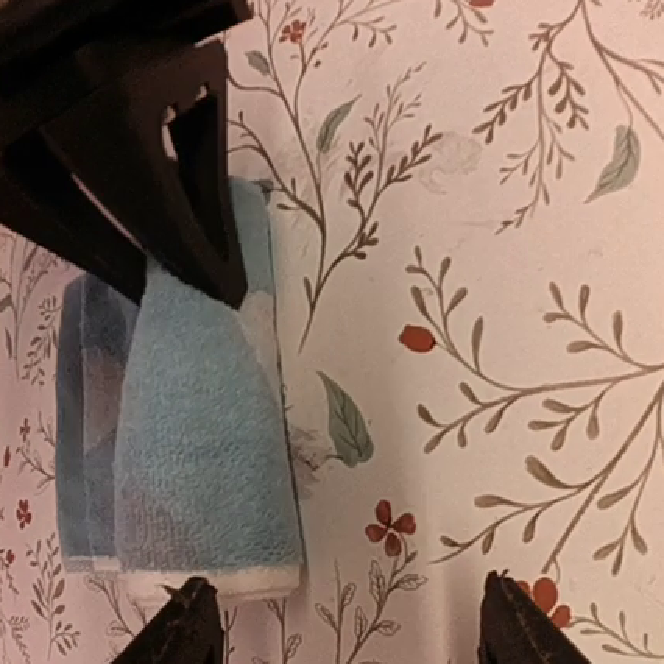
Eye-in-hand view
For alignment with the towel near column 206, row 507, what lateral step should the arm take? I need it in metres.
Answer: Best guess: 0.035m left.
How far does the camera sit from the floral table covering? I need it in metres.
Answer: 0.140m, roughly.
In the camera on the hand, the floral table covering is how much up or down from the gripper center line? I need it in metres.
Answer: The floral table covering is 0.063m up.
